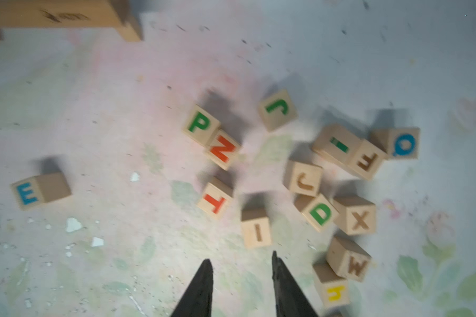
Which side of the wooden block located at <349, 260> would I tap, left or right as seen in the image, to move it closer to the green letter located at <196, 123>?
right
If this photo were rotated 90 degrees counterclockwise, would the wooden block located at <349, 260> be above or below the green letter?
above
